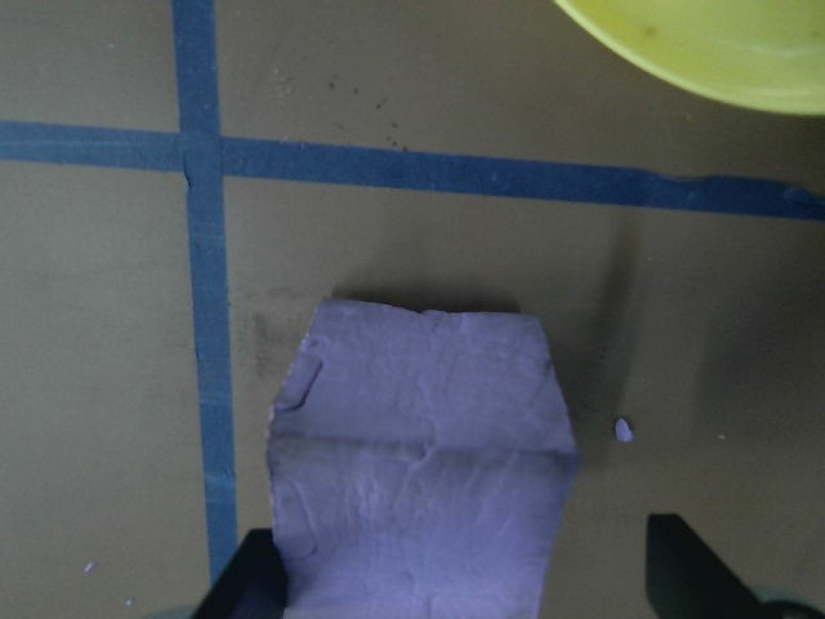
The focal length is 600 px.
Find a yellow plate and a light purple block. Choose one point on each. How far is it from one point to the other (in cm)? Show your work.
Yellow plate: pixel (740, 52), depth ≈ 13.2 cm
Light purple block: pixel (422, 445), depth ≈ 11.3 cm
Offset across the image ≈ 10.9 cm
Depth offset = 13.2 - 11.3 = 1.9 cm
Straight-line distance = √(offset across the image² + depth offset²) = √(10.9² + 1.9²) = 11.1 cm
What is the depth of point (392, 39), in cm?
14.3
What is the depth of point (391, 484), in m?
0.115
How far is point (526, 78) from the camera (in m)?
0.147
